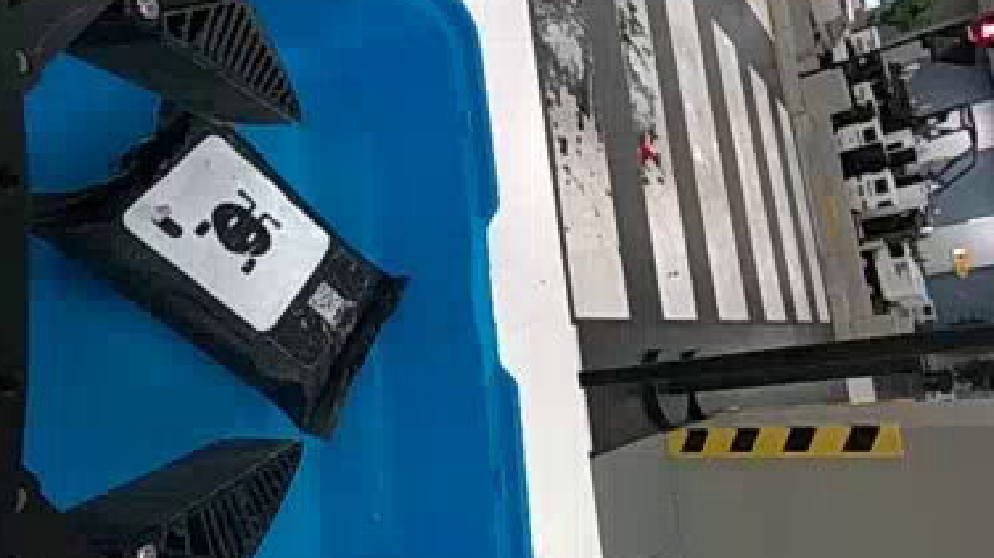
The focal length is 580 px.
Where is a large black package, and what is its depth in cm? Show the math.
Location: (202, 234)
Edge pixels: (119, 171), (367, 352)
Size in pixels = √((367 - 119)² + (352 - 171)²) = 307 px
Physical size ≈ 12.0 cm
Depth = focal length · physical size / size in pixels = 580 · 12.0 / 307 = 22.7 cm
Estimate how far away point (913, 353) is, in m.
1.180
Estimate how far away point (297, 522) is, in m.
0.260
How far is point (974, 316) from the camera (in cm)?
601.6
